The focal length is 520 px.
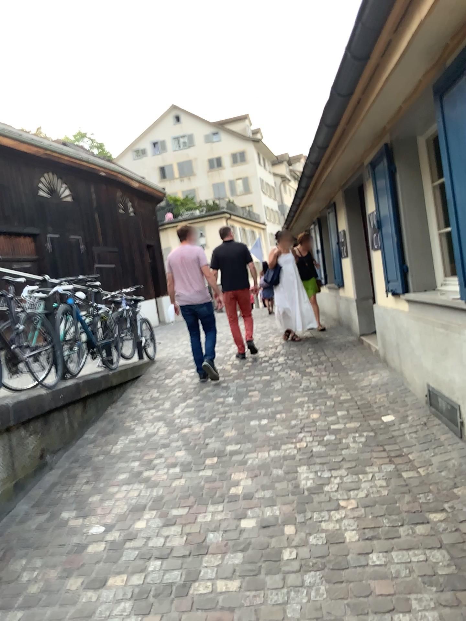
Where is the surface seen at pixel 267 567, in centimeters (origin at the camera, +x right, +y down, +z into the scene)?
(15, 121, 243)

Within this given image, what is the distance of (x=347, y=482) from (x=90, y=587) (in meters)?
1.55

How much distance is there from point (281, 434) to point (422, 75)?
2662 mm

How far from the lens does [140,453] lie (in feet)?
13.5

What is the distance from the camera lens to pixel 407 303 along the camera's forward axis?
4.11 m

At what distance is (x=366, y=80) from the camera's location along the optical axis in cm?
325

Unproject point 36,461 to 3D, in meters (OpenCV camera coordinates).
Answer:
(-1.50, 1.16, 3.95)

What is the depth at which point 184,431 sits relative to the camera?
4.45 meters

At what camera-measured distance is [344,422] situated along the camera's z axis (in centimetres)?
412

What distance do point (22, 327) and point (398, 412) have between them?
9.80 feet

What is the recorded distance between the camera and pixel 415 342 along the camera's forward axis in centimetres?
403

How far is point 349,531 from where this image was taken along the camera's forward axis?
103 inches

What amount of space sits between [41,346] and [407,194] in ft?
10.7

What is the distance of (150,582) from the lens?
2.43 metres

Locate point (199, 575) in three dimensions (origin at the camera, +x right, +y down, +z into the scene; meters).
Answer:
(-0.16, 1.25, 2.44)

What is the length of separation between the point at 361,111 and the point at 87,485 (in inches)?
132

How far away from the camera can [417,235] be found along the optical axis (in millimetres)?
4180

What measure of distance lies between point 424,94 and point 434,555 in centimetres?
277
